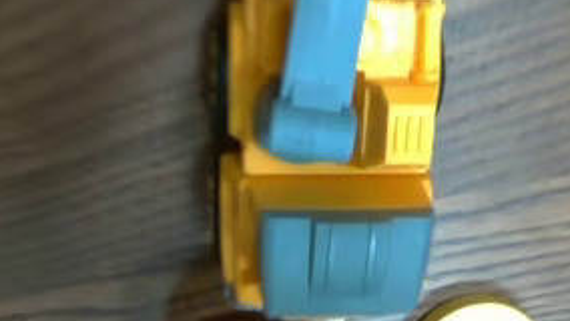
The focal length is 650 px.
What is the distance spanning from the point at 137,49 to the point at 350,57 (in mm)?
94

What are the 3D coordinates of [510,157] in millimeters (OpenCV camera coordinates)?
(77, -1, 217)

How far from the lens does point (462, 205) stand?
8.71 inches

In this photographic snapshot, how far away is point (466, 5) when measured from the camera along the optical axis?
0.653ft

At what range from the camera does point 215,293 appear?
0.225m

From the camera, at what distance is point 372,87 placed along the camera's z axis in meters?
0.146

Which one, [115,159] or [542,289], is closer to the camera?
[115,159]

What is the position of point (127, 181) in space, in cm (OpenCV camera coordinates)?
(-4.9, 0.6, 21.0)

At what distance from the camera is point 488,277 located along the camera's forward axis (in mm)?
231

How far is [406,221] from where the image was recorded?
0.146 m

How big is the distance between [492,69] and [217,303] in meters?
0.121

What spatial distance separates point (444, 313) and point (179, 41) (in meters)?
0.129

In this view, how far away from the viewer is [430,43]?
147 mm

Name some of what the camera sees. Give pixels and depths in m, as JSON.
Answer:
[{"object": "digger", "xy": [332, 193], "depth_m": 0.151}]

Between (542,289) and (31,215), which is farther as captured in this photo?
(542,289)

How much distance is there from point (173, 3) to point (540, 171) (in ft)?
0.439

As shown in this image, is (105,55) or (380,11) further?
(105,55)

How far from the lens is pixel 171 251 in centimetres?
21.9
